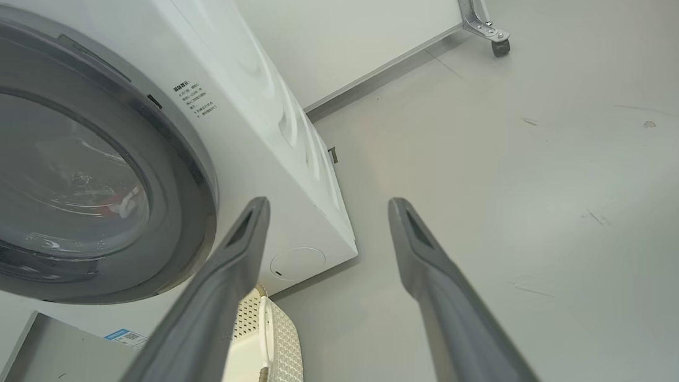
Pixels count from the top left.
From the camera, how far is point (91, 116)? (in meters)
About 0.309 m from the camera.
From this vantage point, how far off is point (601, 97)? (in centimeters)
The camera is 59.4 cm from point (601, 97).
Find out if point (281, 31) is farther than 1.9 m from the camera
no
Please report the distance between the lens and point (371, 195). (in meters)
That's 0.710 m.
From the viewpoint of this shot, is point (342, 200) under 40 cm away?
no
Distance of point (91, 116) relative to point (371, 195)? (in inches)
Best guess: 21.1 in.
